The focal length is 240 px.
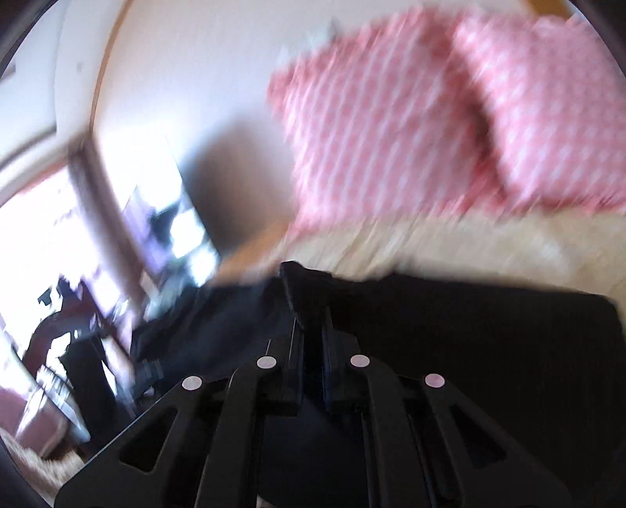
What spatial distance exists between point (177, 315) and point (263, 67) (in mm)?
716

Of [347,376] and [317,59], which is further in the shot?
[317,59]

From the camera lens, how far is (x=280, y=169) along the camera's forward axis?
2.441ft

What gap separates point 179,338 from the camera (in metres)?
0.332

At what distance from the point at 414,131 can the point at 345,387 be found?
44.5 cm

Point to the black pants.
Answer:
(305, 285)

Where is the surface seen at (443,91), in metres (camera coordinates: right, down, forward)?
(0.243, -0.301, 0.322)

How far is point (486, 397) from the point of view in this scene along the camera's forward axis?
0.362 feet

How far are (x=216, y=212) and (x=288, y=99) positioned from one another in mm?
668

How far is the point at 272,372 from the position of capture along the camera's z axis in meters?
0.076

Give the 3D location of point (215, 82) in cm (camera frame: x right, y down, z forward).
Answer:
(-35.7, -63.5, 67.3)

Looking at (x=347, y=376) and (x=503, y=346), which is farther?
(x=503, y=346)

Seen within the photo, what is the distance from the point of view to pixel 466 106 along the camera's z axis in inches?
13.70

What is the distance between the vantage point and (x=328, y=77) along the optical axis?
0.437 meters

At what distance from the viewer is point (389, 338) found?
0.198 meters

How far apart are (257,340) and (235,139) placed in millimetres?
751

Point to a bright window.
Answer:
(47, 219)

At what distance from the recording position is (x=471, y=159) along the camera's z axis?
0.345m

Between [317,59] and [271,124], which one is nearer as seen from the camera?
[317,59]
